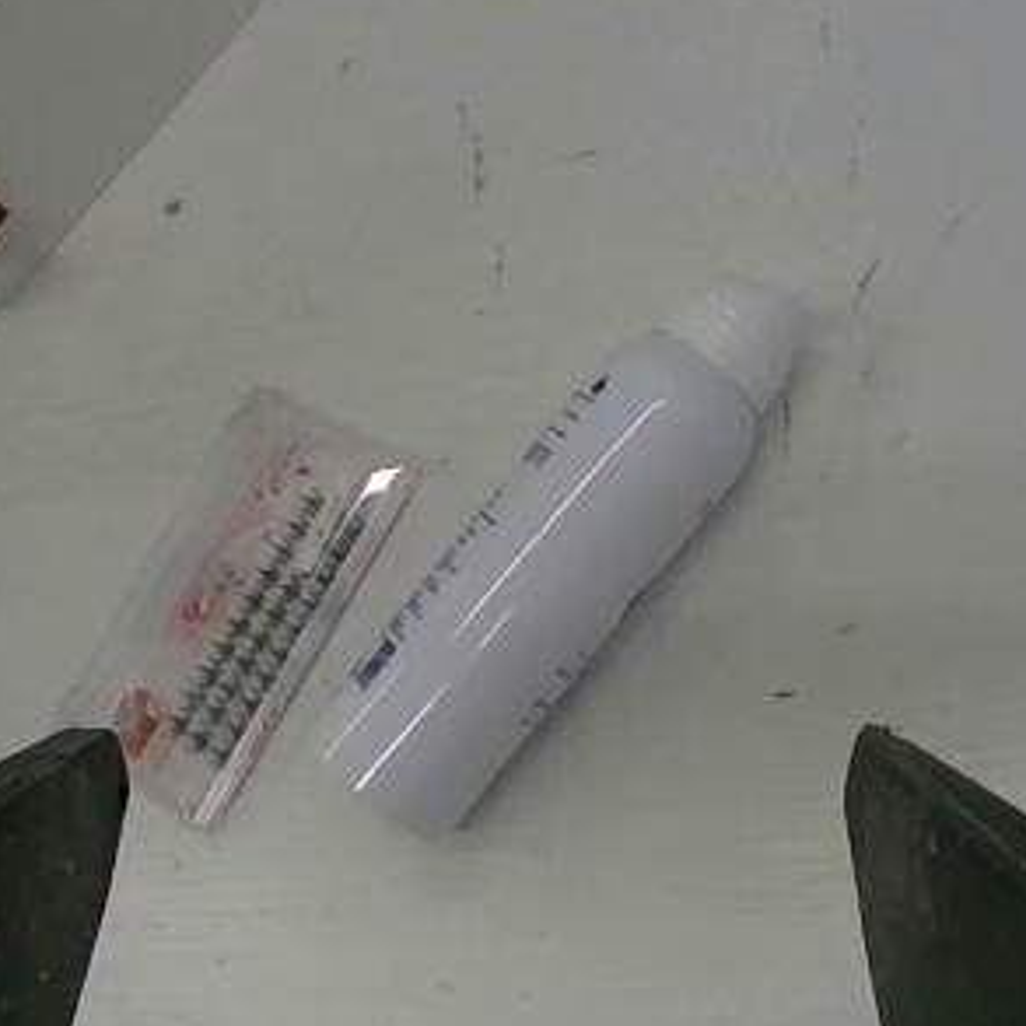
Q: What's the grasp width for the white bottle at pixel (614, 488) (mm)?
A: 41
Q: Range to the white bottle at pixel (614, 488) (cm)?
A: 31.7
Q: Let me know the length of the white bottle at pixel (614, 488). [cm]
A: 15.4
